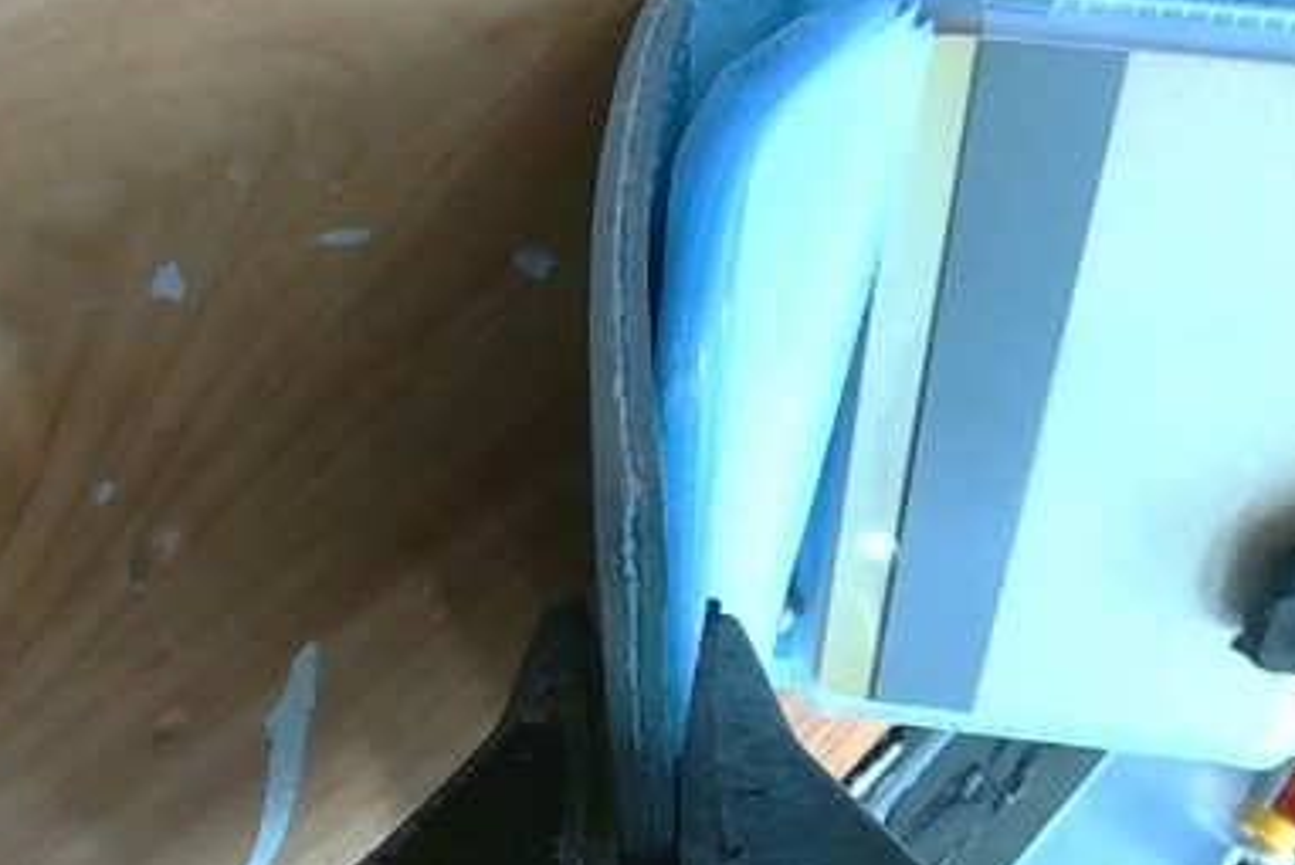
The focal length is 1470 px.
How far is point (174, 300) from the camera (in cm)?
9.9
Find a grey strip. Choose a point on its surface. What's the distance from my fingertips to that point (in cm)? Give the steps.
Where the fingertips would meet: at (653, 638), depth ~ 14.9 cm
Grey strip: at (1045, 93), depth ~ 12.6 cm
Forward = object depth - fingertip depth = 12.6 - 14.9 = -2.3 cm
Right of the fingertips ~ 3.4 cm
Down from the fingertips ~ -5.0 cm
Total distance = sqrt(forward**2 + right**2 + down**2) = sqrt((-2.3)**2 + 3.4**2 + (-5.0)**2) = 6.5 cm
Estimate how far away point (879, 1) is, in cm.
12.2
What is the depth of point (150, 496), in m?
0.106
